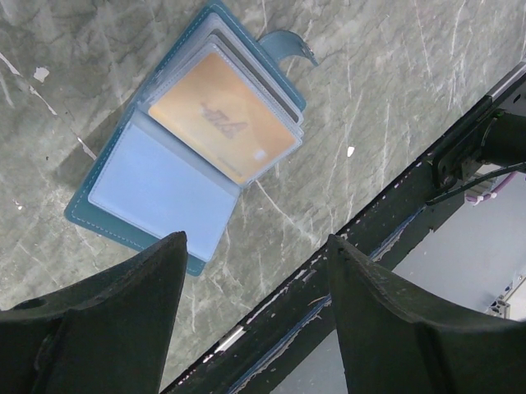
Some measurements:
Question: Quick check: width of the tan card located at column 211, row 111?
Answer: I'd put it at 2.1 inches.

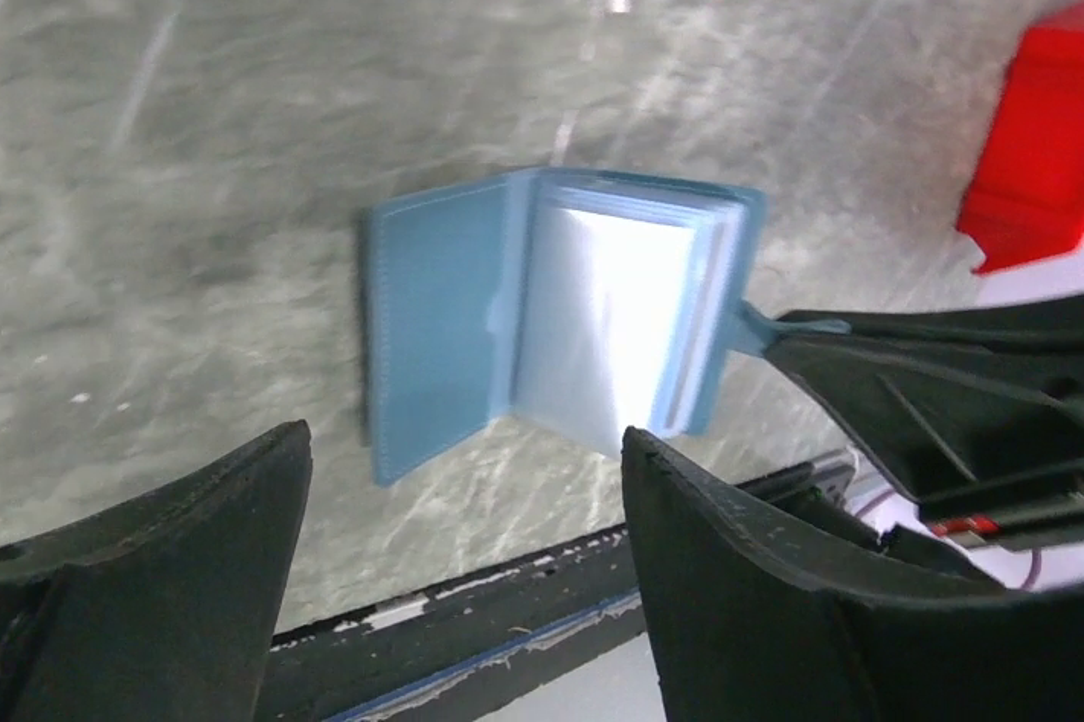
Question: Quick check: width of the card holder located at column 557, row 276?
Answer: I'd put it at 5.2 inches.

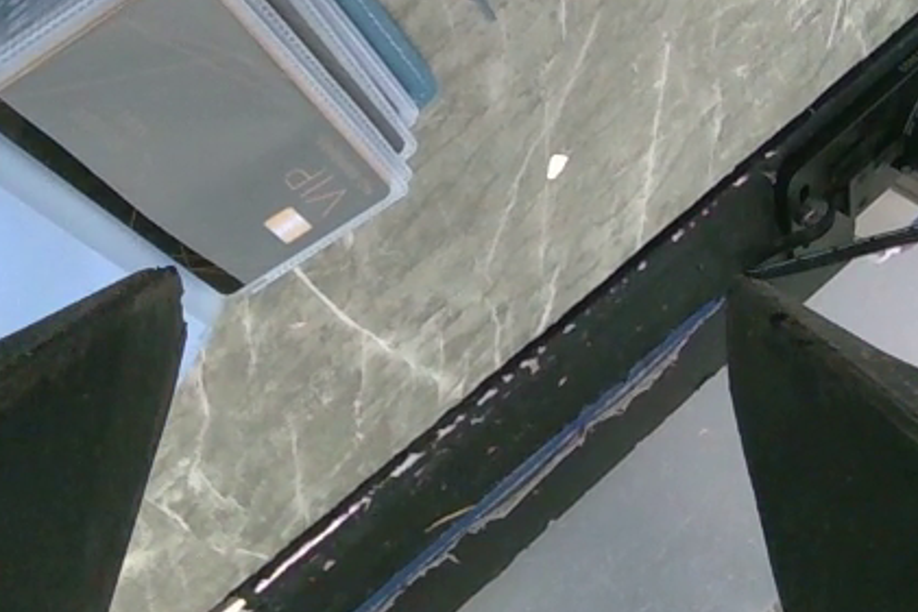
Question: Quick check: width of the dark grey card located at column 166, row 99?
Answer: I'd put it at 1.9 inches.

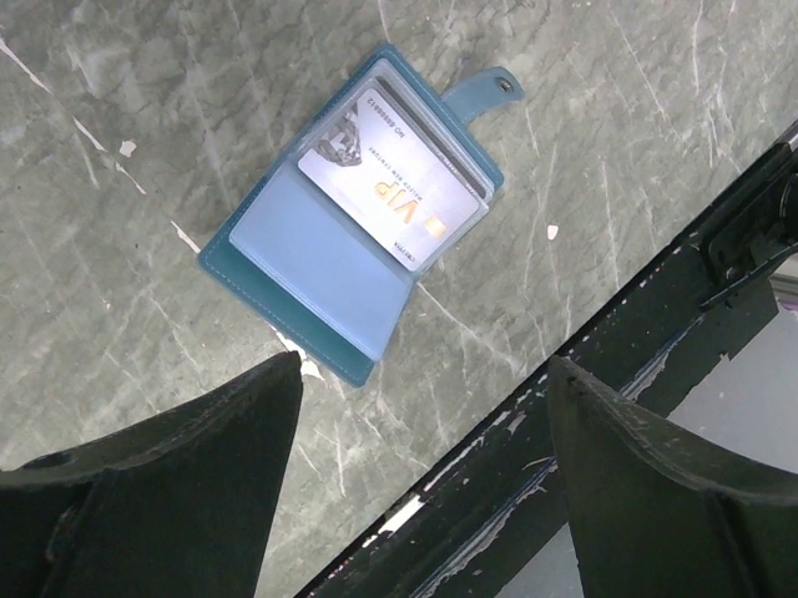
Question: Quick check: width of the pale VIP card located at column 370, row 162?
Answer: I'd put it at 2.1 inches.

